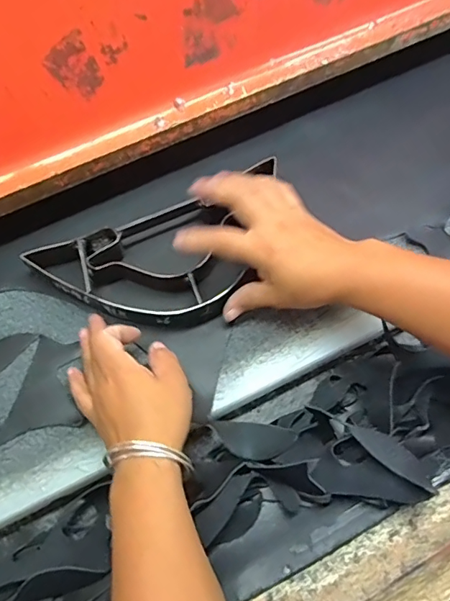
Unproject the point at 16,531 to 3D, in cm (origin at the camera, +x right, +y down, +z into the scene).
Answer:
(-18.3, 20.4, 41.9)

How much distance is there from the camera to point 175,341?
17.89 inches

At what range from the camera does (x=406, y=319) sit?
1.245 feet

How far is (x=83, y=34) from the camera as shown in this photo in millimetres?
383

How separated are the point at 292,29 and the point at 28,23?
0.847 feet

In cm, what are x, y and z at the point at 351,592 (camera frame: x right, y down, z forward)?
(10.3, 23.7, 38.3)

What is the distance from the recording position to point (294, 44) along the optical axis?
0.51 m

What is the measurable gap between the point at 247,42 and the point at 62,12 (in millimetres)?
179

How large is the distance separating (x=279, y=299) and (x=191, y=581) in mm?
226

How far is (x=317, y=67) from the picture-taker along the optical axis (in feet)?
1.66

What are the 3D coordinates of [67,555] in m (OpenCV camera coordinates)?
(-0.130, 0.211, 0.391)

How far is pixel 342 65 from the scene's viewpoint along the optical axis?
517 millimetres

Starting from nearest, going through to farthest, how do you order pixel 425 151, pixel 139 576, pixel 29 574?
pixel 139 576
pixel 29 574
pixel 425 151

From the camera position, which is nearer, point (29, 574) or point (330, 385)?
point (29, 574)

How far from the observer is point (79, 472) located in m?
0.41

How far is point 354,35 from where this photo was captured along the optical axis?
0.52m

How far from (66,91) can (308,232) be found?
236 mm

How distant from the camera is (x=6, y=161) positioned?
0.44 meters

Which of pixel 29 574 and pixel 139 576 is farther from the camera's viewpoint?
pixel 29 574

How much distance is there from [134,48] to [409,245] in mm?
316

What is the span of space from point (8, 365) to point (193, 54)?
33.0 centimetres

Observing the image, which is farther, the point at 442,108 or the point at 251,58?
the point at 442,108

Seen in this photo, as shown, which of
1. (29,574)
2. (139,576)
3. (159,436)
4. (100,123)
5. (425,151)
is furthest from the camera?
(425,151)
